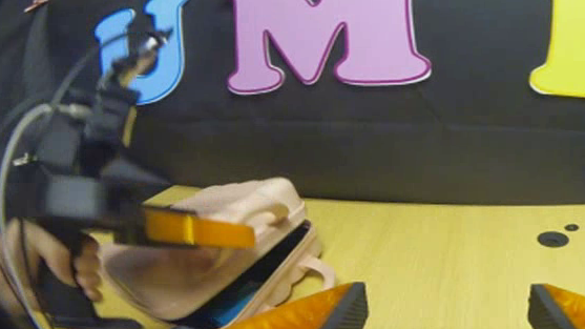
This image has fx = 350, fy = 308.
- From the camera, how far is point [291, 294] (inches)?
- From the viewpoint of this photo, point [291, 294] is 17.9 in away.
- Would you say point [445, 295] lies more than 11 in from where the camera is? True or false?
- true
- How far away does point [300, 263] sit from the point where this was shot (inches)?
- The depth of point [300, 263] is 18.6 in.
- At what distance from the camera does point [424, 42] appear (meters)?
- Seen from the camera, point [424, 42] lies at a depth of 0.458 m.
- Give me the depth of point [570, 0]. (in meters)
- Point [570, 0] lies at roughly 0.321 m from the camera.
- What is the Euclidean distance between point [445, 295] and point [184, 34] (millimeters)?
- Straight-line distance, point [445, 295] to point [184, 34]: 713 mm.
